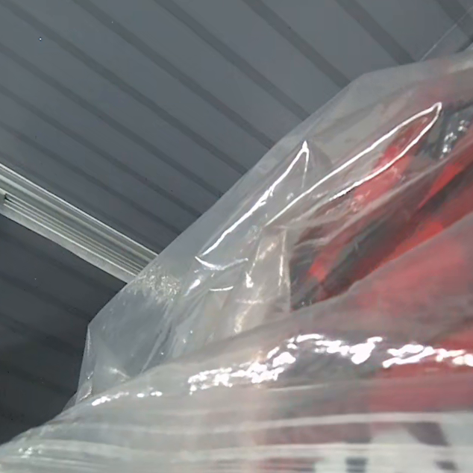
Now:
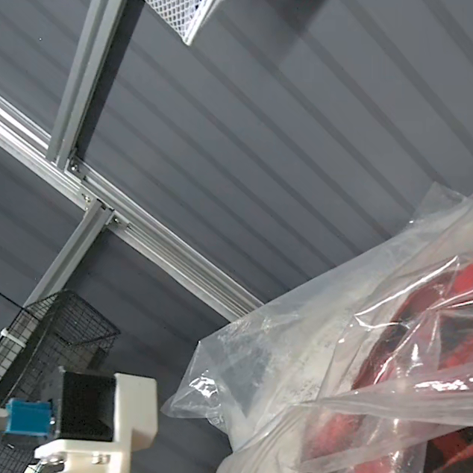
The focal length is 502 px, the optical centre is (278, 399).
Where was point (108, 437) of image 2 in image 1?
moved
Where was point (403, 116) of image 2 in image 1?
[289, 4]
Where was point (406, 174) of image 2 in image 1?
[307, 83]
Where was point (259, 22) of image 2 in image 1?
out of view
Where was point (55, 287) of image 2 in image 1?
out of view
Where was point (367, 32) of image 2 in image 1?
out of view
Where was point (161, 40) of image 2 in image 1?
out of view
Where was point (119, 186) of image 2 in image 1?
out of view
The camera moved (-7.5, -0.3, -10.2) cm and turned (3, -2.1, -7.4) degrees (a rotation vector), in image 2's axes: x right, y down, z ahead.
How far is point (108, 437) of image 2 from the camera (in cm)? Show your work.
Same point in image 1: it moved, so can't triangulate
Depth ≈ 22.1 cm
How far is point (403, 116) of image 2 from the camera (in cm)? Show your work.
Same point in image 1: (289, 4)
Lens distortion: small, but non-square pixels can throw off triangulation
Depth ≈ 57.2 cm
